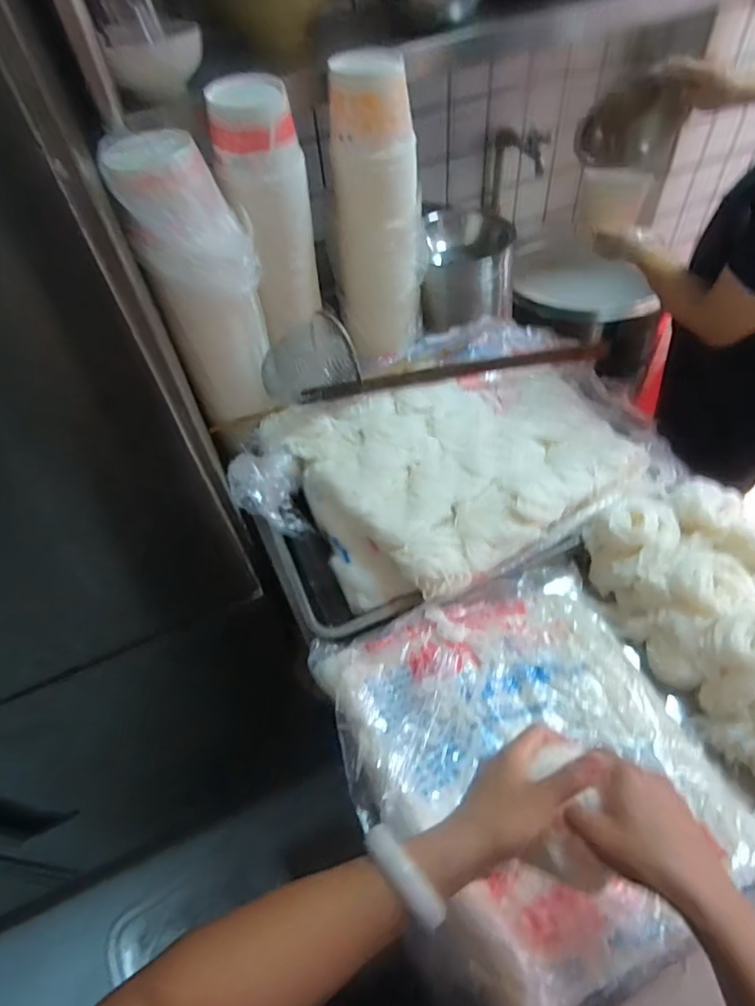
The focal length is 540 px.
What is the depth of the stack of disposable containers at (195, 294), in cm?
78.2
